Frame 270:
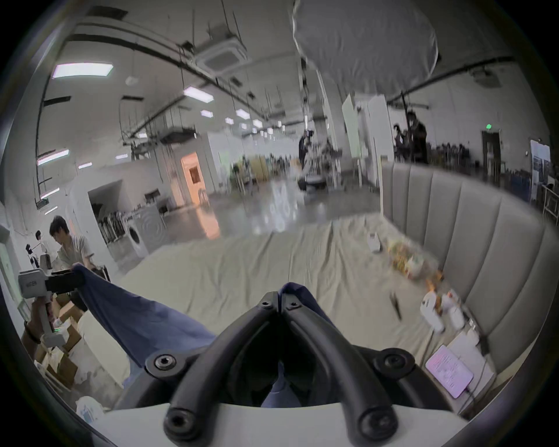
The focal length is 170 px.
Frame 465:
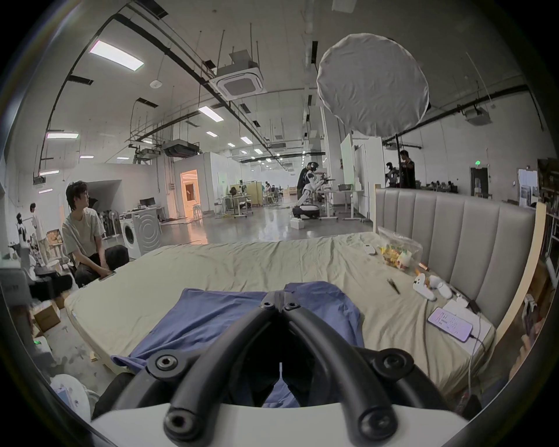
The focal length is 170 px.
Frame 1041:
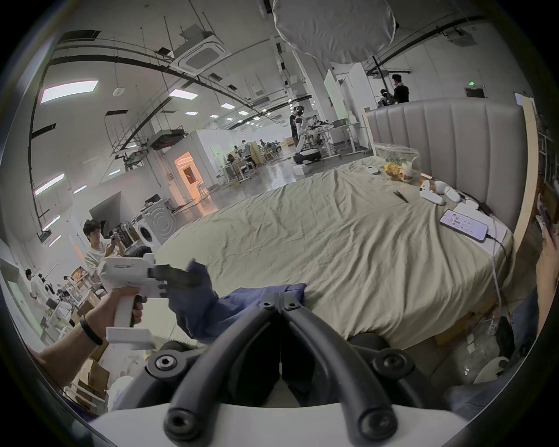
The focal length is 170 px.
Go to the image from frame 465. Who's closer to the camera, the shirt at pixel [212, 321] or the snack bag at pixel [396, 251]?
The shirt

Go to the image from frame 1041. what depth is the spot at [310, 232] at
Approximately 22.9 in

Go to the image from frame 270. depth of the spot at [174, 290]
Approximately 28.4 in

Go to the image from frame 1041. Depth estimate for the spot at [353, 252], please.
Approximately 16.5 in

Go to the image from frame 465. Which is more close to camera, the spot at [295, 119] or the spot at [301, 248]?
The spot at [301, 248]

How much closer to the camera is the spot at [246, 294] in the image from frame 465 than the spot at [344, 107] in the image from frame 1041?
98.0 in

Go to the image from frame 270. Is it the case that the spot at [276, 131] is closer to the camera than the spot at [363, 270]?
No

